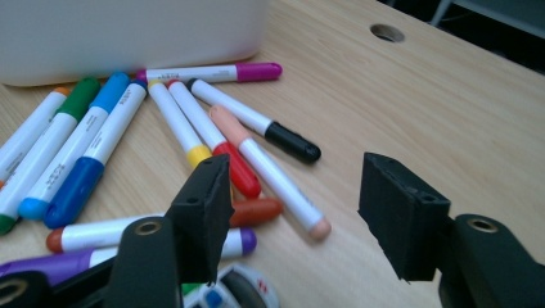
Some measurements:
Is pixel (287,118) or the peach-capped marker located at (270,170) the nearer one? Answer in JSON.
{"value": "peach-capped marker located at (270,170)"}

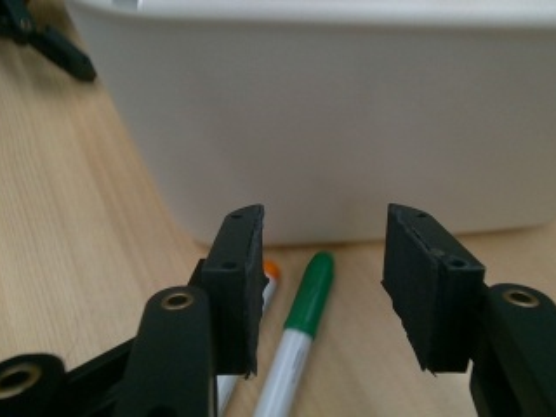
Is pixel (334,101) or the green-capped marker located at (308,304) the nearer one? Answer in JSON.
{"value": "pixel (334,101)"}

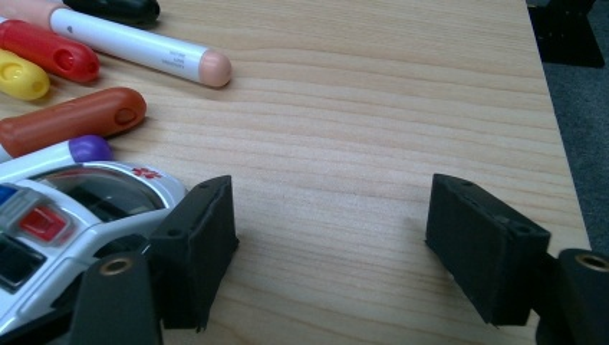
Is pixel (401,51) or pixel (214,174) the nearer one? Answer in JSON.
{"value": "pixel (214,174)"}

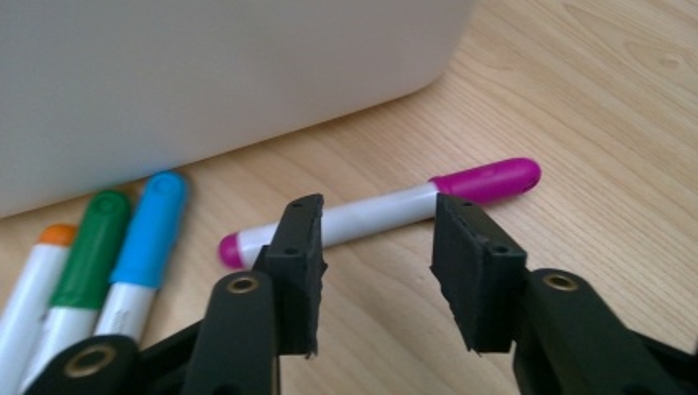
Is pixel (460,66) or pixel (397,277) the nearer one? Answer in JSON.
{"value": "pixel (397,277)"}

